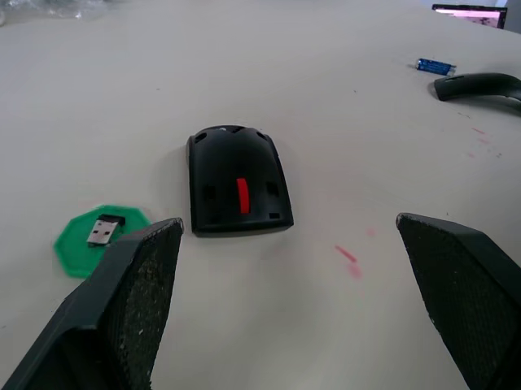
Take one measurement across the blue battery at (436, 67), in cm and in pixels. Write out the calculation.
Physical size ≈ 5.0 cm
Edges: (417, 63), (454, 71)
Apparent size = √((454 − 417)² + (71 − 63)²) = 38 px
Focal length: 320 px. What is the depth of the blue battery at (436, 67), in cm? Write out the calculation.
Distance from the camera = focal length × physical size / apparent size = 320 × 5.0 / 38 = 42.1 cm
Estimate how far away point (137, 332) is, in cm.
6.7
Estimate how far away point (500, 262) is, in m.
0.07
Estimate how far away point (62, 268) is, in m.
0.16
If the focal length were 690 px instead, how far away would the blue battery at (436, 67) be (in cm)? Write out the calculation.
Distance from the camera = focal length × physical size / apparent size = 690 × 5.0 / 38 = 90.8 cm
